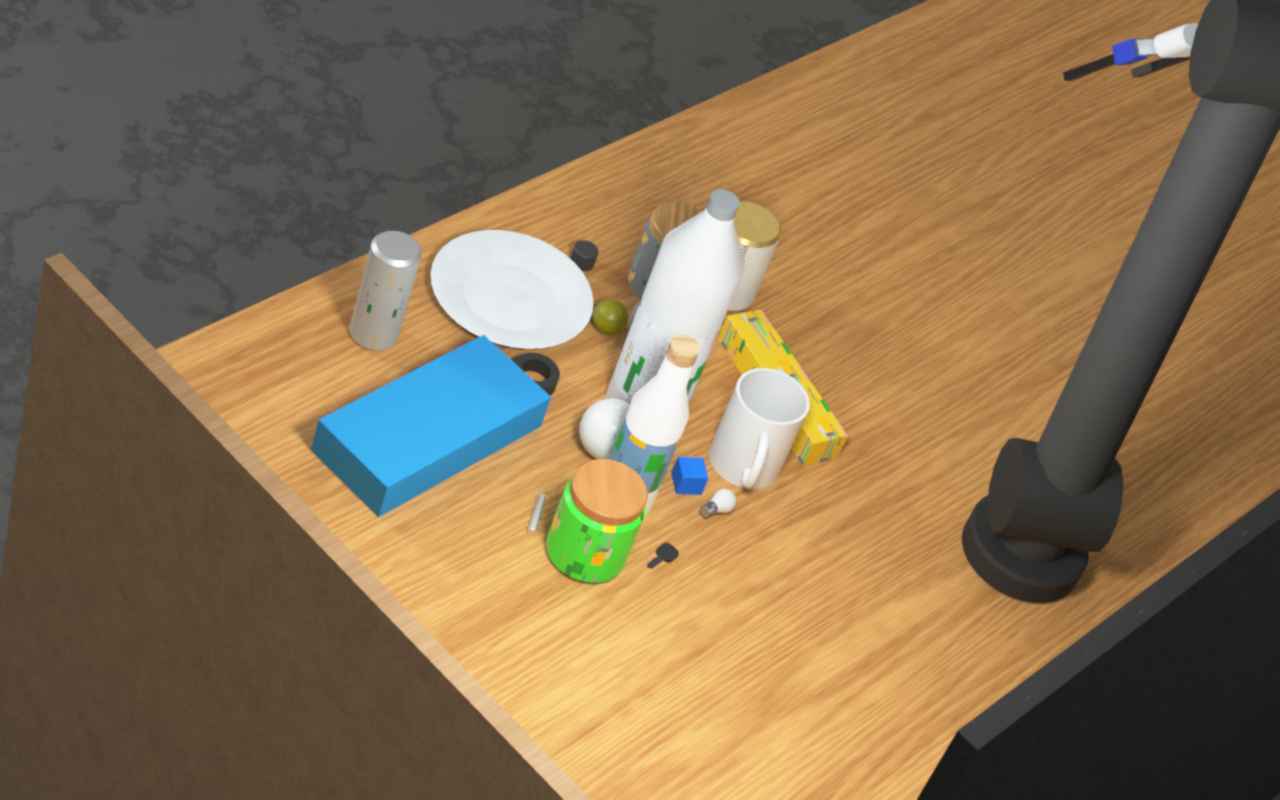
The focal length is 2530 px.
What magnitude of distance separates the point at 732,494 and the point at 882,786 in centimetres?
36.2

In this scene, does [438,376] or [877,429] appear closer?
[438,376]

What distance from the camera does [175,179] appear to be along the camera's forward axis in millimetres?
3851

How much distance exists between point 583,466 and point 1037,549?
51.2 centimetres

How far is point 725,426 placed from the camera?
105.60 inches

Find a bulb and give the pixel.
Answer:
[719,503]

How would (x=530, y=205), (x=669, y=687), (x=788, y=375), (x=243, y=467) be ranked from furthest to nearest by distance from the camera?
(x=530, y=205)
(x=788, y=375)
(x=669, y=687)
(x=243, y=467)

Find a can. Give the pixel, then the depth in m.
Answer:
(385,290), 2.633 m

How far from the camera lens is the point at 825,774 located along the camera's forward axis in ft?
8.105

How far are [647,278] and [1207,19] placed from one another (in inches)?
29.13

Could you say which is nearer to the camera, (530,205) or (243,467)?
(243,467)

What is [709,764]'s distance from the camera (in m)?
2.441

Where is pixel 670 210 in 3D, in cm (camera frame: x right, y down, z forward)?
(3.4, -21.2, 282.8)

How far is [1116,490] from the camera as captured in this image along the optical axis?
2.639m

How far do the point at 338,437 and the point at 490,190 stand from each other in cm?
153.5

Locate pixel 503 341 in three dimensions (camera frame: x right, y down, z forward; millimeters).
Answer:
(-148, -63, 2739)

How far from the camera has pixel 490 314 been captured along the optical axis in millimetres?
2781

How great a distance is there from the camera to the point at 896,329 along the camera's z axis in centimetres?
295.0

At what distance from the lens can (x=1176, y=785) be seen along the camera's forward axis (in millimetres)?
2719
